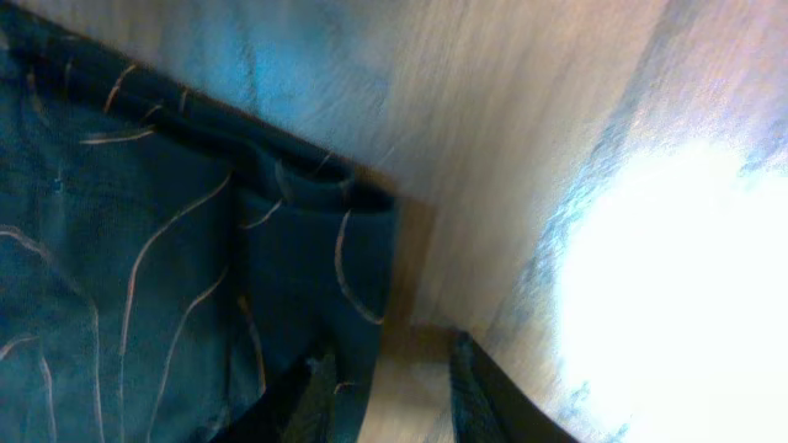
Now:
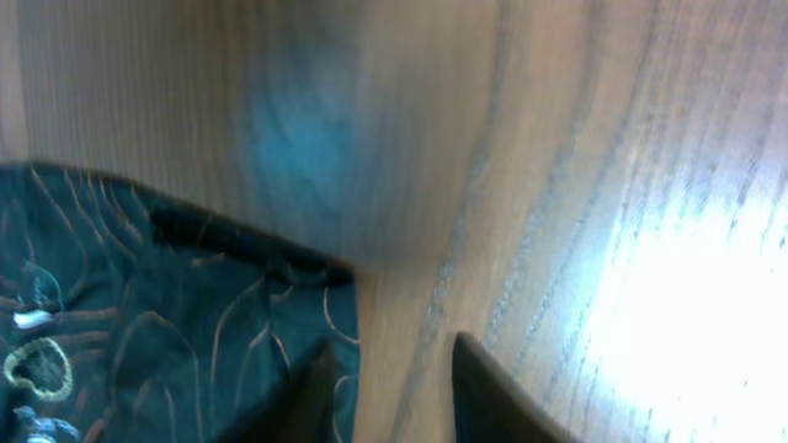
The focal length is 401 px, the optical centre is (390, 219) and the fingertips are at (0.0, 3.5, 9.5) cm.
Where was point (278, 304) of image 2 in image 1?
[252, 231]
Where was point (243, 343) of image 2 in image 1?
[179, 295]
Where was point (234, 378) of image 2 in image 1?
[161, 353]
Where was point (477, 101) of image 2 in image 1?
out of view
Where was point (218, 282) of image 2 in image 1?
[140, 180]
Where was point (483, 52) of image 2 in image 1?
out of view
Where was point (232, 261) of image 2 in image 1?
[168, 145]
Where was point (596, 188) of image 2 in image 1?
out of view
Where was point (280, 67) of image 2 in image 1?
out of view
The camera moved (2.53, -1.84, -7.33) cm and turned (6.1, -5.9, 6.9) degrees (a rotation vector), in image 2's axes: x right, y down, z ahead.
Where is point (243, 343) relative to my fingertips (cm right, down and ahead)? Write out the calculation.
In image 1: (179, 295)
Lens distortion: small
Corrected for the turn = (179, 295) rotated by (-6.1, 5.9, -6.9) degrees = (237, 358)
Disparity in y = 358 - 343 = 15 px
Pixels from centre = 358 - 219 = 139 px
Depth = (focal length * move down - pixels from centre * move ahead) / disparity = (401 * (-1.84) - 139 * (-7.33)) / 15 = (-737.84 - (-1018.87)) / 15 = 281.03 / 15 = 18.7 cm
Right of the camera = (x - centre x) * depth / focal length = (243 - 390) * 18.7 / 401 = -6.9 cm
Down from the camera = (y - centre y) * depth / focal length = (343 - 219) * 18.7 / 401 = 5.8 cm
Offset = (right, down, depth) - fingertips = (-6.9, 5.8, 18.7) - (0.0, 3.5, 9.5) = (-6.9, 2.3, 9.2) cm
If I closed now, would that point be between the fingertips? no
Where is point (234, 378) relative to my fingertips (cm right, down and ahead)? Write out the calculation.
In image 1: (161, 353)
Lens distortion: small
Corrected for the turn = (161, 353) rotated by (-6.1, 5.9, -6.9) degrees = (224, 419)
Disparity in y = 419 - 378 = 41 px
Pixels from centre = 419 - 219 = 200 px
Depth = (focal length * move down - pixels from centre * move ahead) / disparity = (401 * (-1.84) - 200 * (-7.33)) / 41 = (-737.84 - (-1466)) / 41 = 728.16 / 41 = 17.8 cm
Right of the camera = (x - centre x) * depth / focal length = (234 - 390) * 17.8 / 401 = -6.9 cm
Down from the camera = (y - centre y) * depth / focal length = (378 - 219) * 17.8 / 401 = 7.1 cm
Offset = (right, down, depth) - fingertips = (-6.9, 7.1, 17.8) - (0.0, 3.5, 9.5) = (-6.9, 3.6, 8.3) cm
If I closed now, would that point be between the fingertips? no
